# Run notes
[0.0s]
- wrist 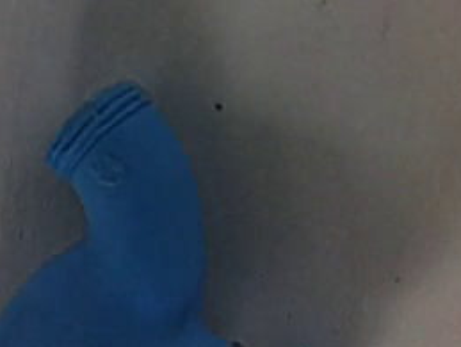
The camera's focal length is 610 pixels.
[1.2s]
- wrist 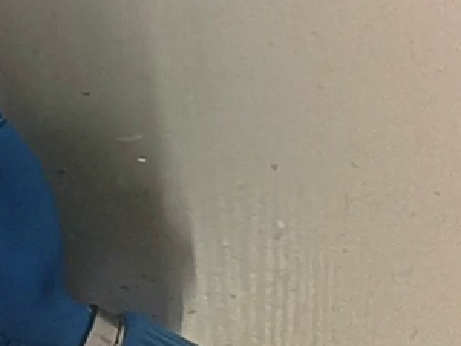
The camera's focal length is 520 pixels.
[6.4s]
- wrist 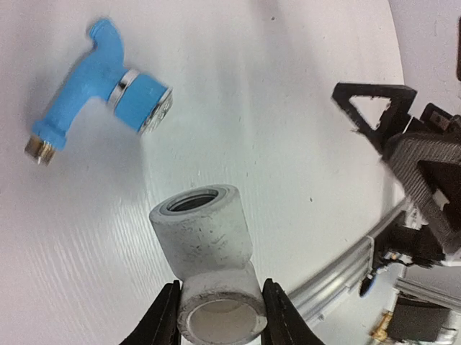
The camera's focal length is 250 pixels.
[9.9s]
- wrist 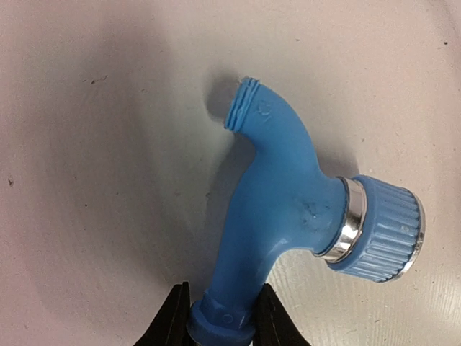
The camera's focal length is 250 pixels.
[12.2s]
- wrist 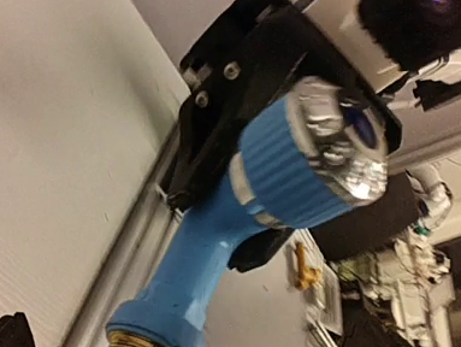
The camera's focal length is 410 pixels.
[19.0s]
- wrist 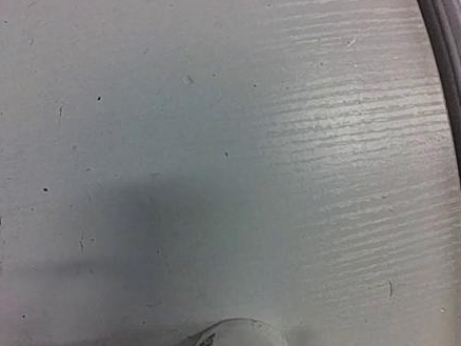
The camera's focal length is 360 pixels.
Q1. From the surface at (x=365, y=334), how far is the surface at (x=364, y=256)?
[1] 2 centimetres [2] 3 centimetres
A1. [2] 3 centimetres

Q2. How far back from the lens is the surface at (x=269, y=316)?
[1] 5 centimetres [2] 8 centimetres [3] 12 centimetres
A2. [3] 12 centimetres

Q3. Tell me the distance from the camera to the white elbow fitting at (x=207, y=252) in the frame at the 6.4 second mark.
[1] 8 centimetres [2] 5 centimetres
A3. [1] 8 centimetres

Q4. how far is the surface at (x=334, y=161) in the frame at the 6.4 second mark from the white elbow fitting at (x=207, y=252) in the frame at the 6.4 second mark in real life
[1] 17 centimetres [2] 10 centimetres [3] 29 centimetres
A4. [3] 29 centimetres

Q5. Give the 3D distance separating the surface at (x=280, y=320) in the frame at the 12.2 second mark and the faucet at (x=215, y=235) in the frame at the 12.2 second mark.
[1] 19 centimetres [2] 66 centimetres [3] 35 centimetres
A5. [2] 66 centimetres

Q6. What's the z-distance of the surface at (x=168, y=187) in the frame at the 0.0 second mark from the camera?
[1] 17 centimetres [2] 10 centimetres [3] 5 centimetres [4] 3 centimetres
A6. [2] 10 centimetres

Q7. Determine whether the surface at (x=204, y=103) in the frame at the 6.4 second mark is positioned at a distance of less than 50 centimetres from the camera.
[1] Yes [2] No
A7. [1] Yes

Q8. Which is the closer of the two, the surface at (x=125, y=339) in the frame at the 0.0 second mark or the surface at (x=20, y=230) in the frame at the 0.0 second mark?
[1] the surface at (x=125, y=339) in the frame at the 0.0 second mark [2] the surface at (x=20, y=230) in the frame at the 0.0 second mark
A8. [1] the surface at (x=125, y=339) in the frame at the 0.0 second mark

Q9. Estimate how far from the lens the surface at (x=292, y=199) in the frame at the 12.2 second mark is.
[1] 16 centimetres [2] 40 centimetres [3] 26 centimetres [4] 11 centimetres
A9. [4] 11 centimetres

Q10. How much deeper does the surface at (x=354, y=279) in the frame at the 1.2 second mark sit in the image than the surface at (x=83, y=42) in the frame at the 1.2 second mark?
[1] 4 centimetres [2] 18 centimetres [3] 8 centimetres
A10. [1] 4 centimetres

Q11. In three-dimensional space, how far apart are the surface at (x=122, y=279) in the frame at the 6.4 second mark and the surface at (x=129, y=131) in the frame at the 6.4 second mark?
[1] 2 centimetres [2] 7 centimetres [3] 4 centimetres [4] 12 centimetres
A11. [4] 12 centimetres

